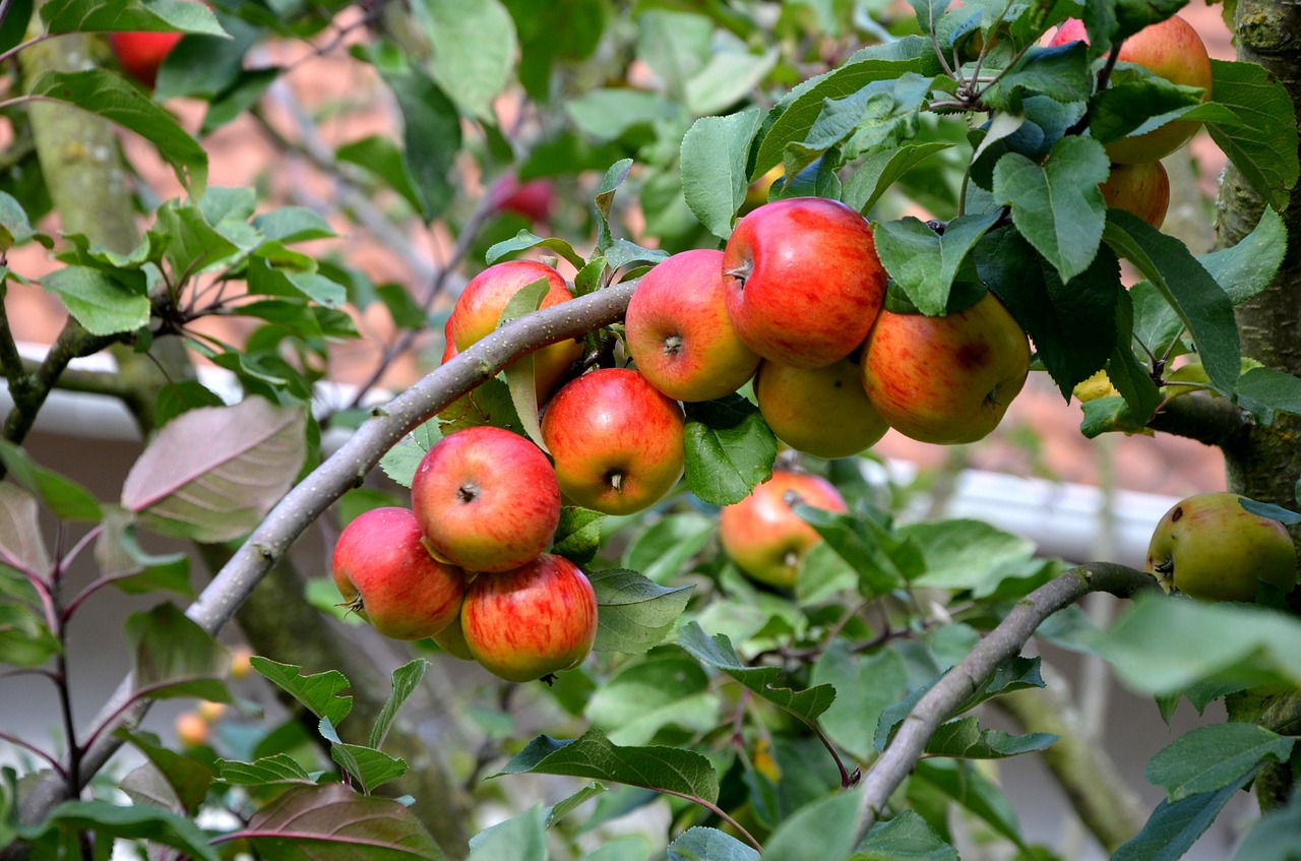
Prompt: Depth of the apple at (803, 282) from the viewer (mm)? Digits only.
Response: 687

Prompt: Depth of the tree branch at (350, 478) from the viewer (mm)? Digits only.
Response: 686

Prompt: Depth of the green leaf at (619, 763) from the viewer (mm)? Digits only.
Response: 753

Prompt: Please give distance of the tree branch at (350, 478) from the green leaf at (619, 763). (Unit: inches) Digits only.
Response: 6.9

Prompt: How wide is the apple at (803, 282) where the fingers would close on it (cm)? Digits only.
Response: 6.8

